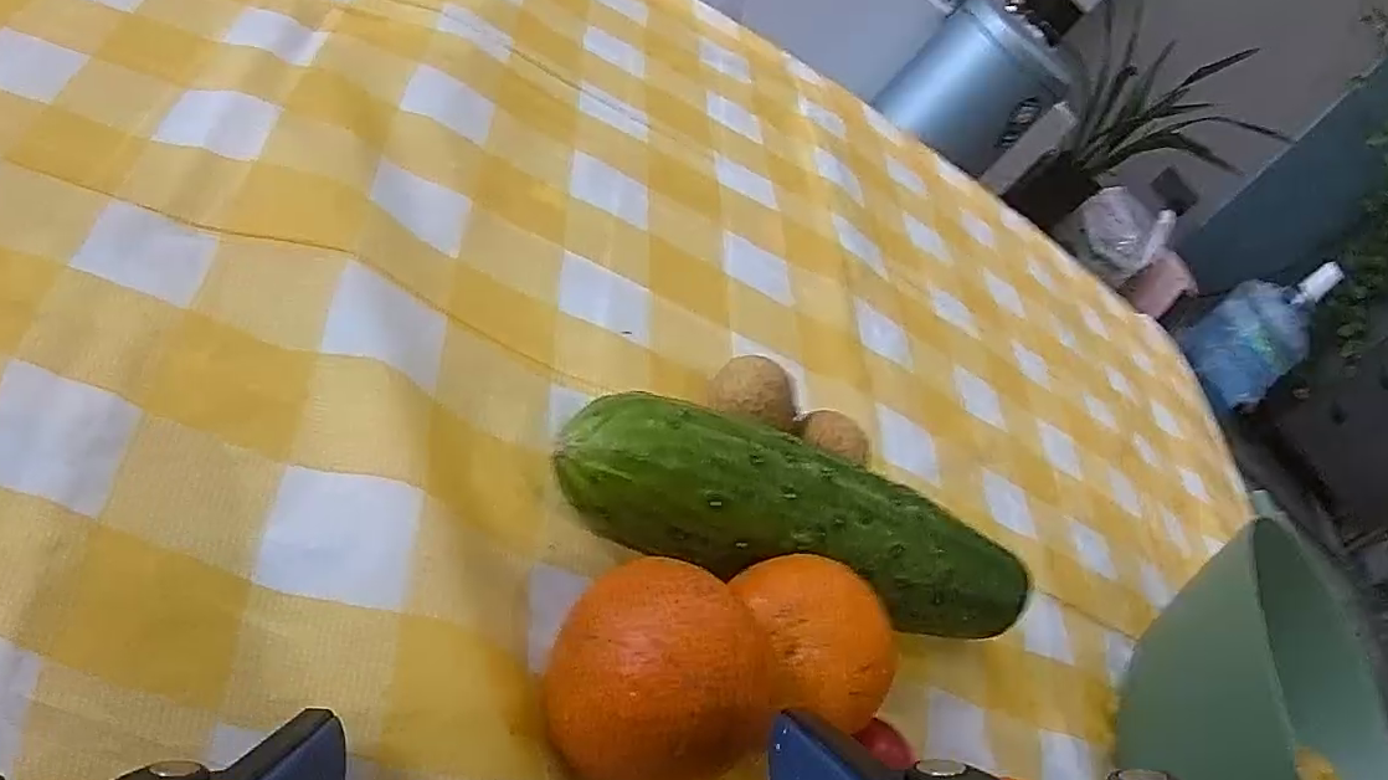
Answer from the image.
Question: would the orange at <659, 671> be more than 2 cm across
Return JSON.
Answer: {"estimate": true}

Question: Camera distance of the cucumber at <679, 480>? (Unit: cm) Return JSON.
Answer: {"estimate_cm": 19.2}

